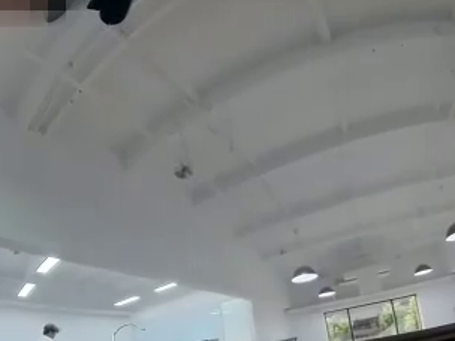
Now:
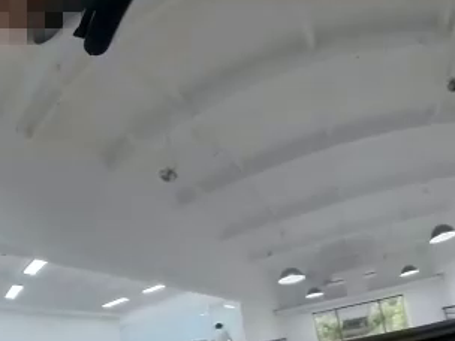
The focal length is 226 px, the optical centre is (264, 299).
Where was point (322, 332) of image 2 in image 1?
[333, 333]
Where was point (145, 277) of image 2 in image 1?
[158, 275]
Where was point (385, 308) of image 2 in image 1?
[397, 309]
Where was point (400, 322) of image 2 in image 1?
[412, 323]
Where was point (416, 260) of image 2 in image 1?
[430, 259]
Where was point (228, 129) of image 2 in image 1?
[241, 126]
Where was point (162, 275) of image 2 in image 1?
[174, 274]
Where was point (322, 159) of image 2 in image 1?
[336, 156]
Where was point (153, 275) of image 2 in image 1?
[165, 274]
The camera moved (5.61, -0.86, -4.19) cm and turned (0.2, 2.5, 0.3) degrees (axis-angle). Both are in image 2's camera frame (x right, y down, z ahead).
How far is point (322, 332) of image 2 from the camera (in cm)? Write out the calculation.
Match in image 1: (333, 333)
Lens distortion: small
Without the rotation = (333, 333) rotated by (-0.2, -2.5, -0.3) degrees = (323, 333)
Shift in x = 323 - 322 = 1 px, too small to triangulate
Depth by eye ≈ 625.7 cm
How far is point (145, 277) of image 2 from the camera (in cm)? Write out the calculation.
Match in image 1: (158, 275)
Lens distortion: too large to triangulate
Depth by eye ≈ 309.9 cm
